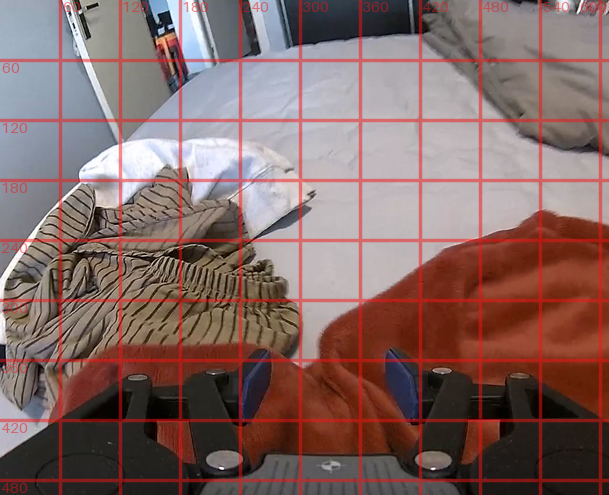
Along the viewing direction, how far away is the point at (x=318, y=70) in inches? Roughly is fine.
34
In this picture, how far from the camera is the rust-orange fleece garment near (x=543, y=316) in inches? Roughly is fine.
9
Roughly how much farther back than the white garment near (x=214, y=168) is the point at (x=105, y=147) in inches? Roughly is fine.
46
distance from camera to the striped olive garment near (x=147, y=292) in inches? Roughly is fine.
11
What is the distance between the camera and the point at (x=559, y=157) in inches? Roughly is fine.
17
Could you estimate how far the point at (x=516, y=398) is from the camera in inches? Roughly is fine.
3
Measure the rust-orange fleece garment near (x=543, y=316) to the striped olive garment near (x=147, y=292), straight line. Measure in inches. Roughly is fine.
13
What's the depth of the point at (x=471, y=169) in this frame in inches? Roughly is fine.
17
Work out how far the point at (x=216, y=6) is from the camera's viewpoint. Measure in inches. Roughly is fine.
106
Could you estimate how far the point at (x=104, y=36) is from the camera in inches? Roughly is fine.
55
